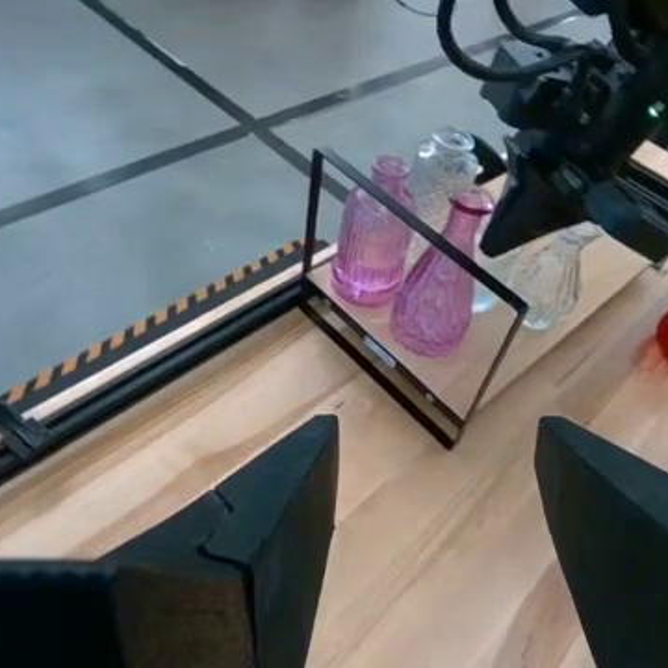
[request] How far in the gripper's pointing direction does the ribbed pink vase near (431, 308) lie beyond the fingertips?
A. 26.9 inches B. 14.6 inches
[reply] B
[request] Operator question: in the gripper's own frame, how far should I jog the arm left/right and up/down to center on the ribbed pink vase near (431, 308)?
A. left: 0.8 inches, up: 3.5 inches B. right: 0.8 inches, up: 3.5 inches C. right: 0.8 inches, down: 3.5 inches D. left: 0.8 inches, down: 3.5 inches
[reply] C
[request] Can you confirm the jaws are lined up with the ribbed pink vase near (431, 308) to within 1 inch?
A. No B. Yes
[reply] A
